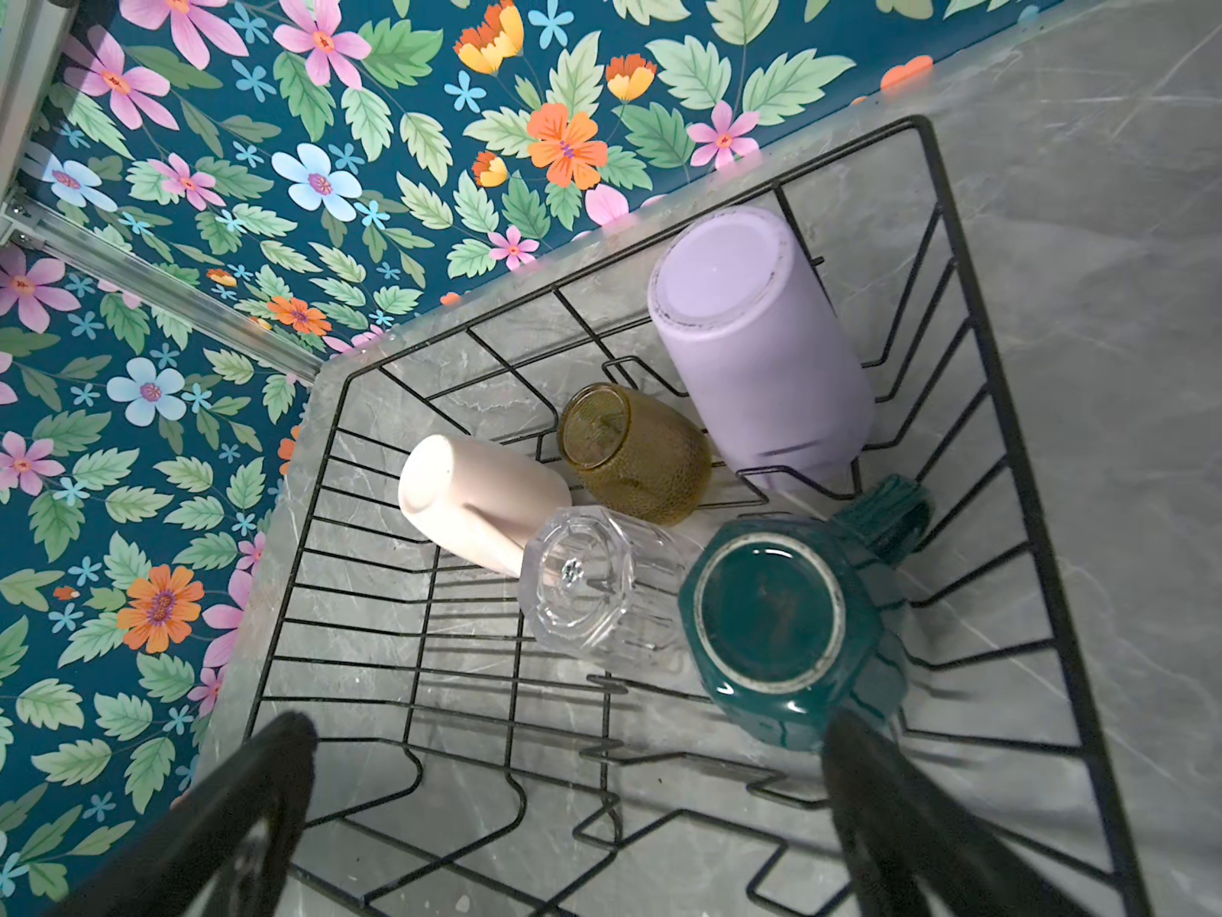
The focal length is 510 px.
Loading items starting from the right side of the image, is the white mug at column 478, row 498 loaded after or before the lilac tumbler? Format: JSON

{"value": "after"}

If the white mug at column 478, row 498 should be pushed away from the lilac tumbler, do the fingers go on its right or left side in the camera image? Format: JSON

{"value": "right"}

